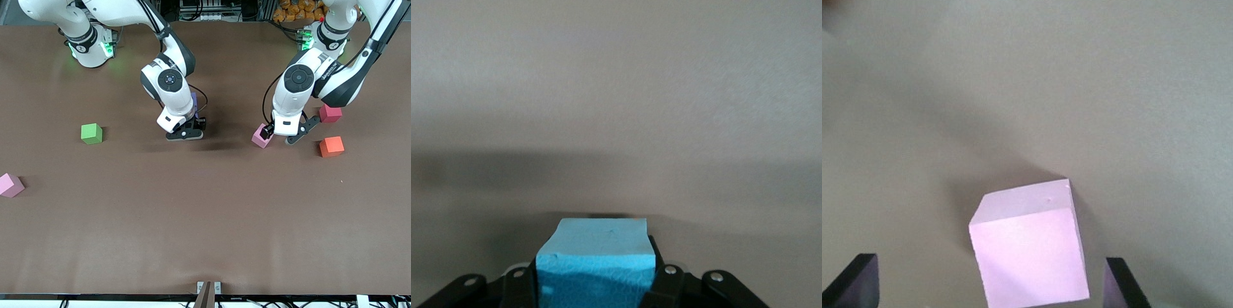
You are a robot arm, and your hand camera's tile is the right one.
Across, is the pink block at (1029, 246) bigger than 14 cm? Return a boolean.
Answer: false
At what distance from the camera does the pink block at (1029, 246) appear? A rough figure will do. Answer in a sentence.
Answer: The depth of the pink block at (1029, 246) is 9 in.
